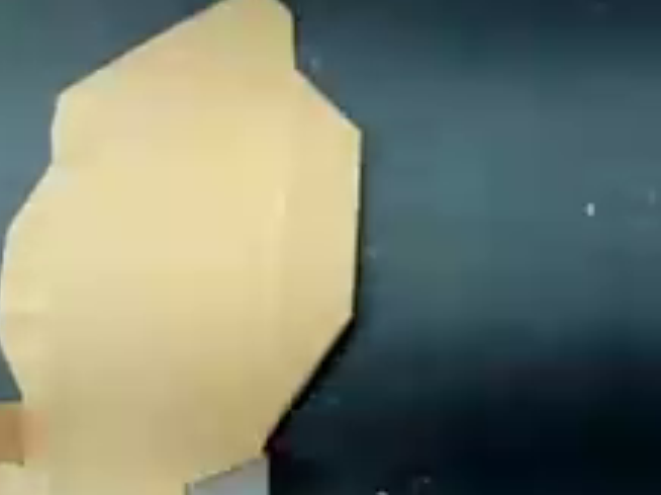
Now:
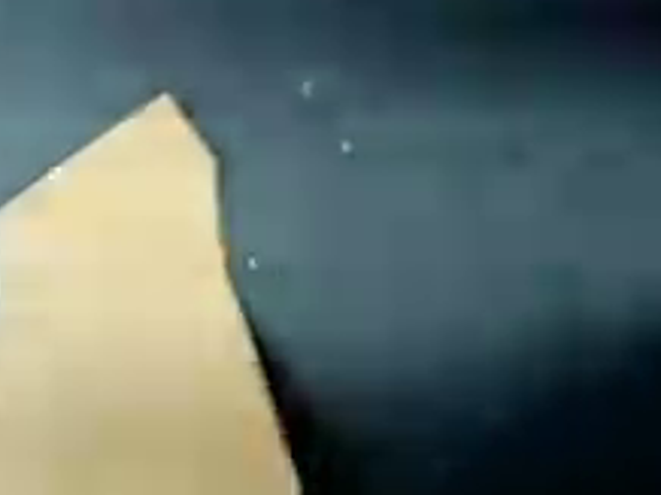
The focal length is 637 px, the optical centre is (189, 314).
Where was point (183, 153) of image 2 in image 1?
[265, 13]
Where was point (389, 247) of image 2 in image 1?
[396, 32]
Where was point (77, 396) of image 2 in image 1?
[157, 183]
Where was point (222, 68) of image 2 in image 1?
out of view
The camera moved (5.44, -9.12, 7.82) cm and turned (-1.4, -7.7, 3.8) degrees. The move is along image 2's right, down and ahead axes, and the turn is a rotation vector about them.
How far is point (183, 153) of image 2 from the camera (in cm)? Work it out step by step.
Same point in image 1: (265, 13)
Lens distortion: too large to triangulate
Estimated depth ≈ 14.8 cm
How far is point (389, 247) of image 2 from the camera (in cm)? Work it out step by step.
Same point in image 1: (396, 32)
Lens distortion: too large to triangulate
Estimated depth ≈ 9.5 cm
